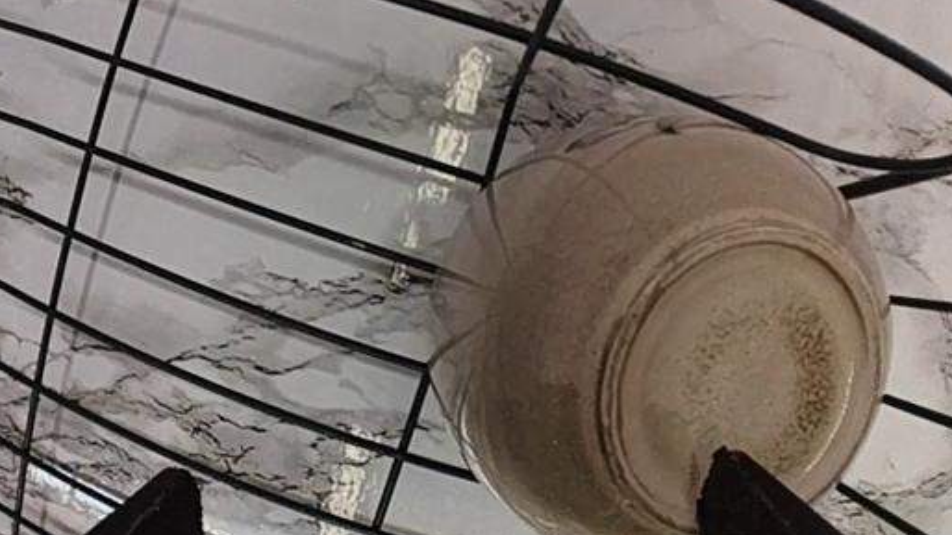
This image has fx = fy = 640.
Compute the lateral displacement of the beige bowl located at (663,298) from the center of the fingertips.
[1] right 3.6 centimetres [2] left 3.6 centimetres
[1] right 3.6 centimetres
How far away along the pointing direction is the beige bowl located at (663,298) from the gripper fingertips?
2.1 centimetres
